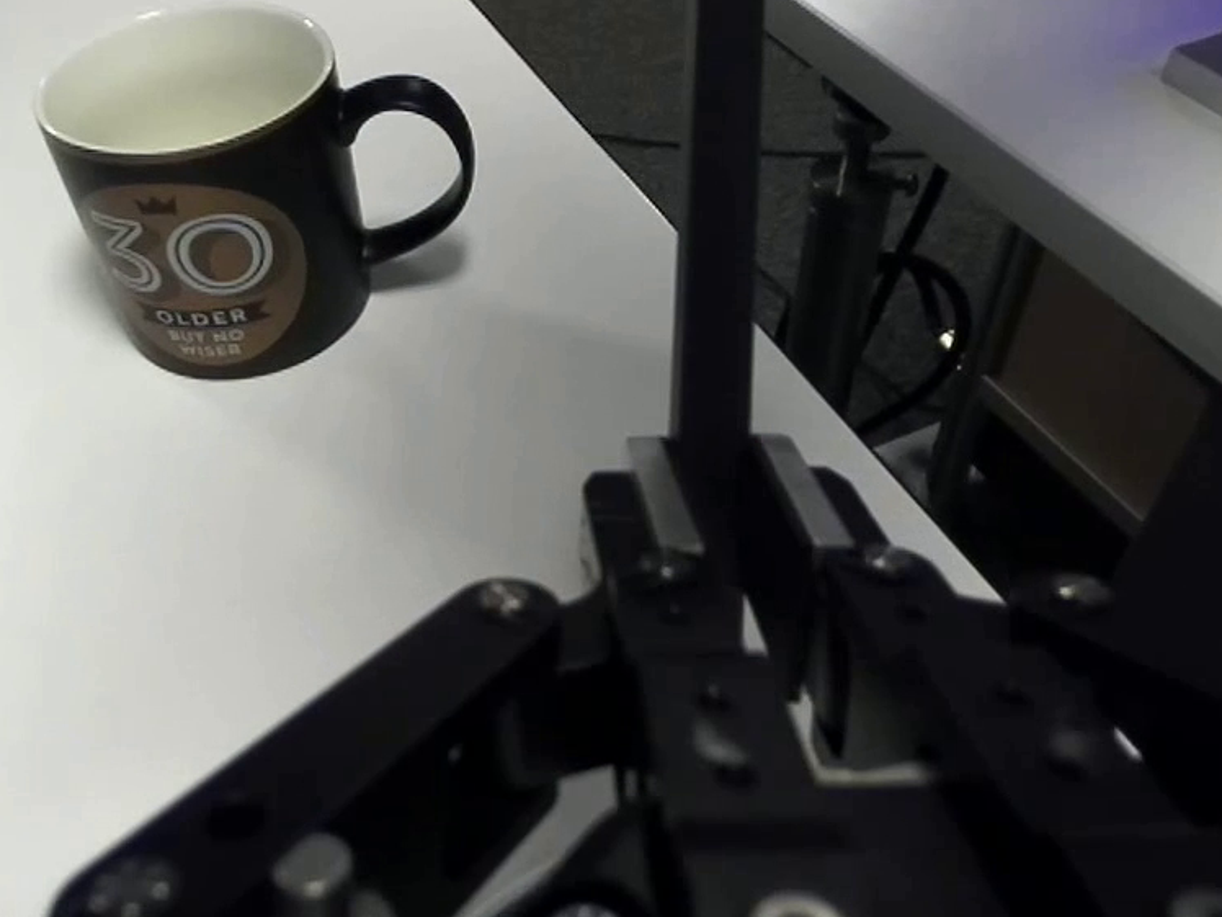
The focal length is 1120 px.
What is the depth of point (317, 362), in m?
0.37
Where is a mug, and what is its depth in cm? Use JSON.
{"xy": [196, 115], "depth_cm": 37.7}
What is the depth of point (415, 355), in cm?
37.0
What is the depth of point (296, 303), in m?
0.35
